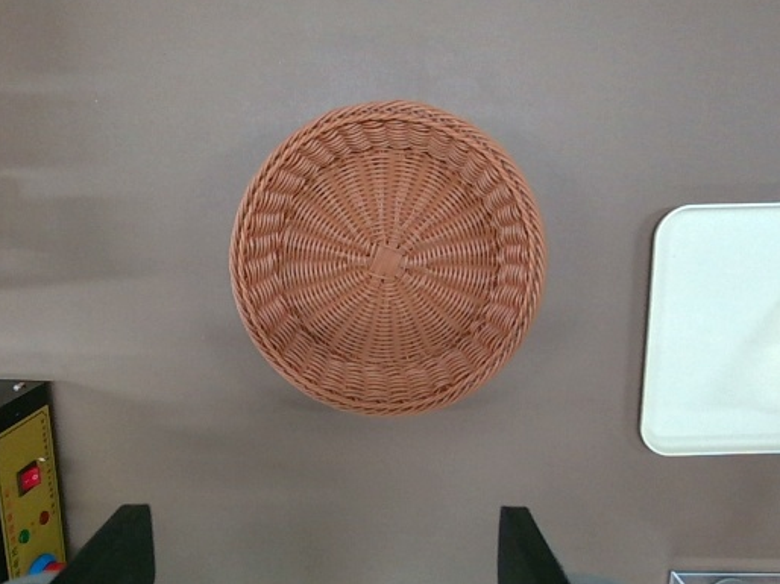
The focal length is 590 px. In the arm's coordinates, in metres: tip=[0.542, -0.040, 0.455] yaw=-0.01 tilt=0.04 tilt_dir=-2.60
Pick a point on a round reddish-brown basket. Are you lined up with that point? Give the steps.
Round reddish-brown basket: pixel (389, 254)
Spot straight below the gripper: (373, 297)
Error right in the image ≈ 0.016 m
Error up in the image ≈ 0.044 m
Image right, in the arm's axes = (cos(yaw), sin(yaw)) = (cos(-0.01), sin(-0.01)) = (1.000, -0.010)
Image up, in the arm's axes = (-sin(yaw), cos(yaw)) = (0.010, 1.000)
Move = error right × image right + error up × image up = 0.016 × (1.000, -0.010) + 0.044 × (0.010, 1.000) = (0.016, 0.044) m
New position = tip + move = (0.542, -0.040) + (0.016, 0.044) = (0.558, 0.004) m
Length of the move = √(0.016² + 0.044²) = 0.047 m
Lined up (within 0.02 m)? 0.047 ≥ 0.02, so no
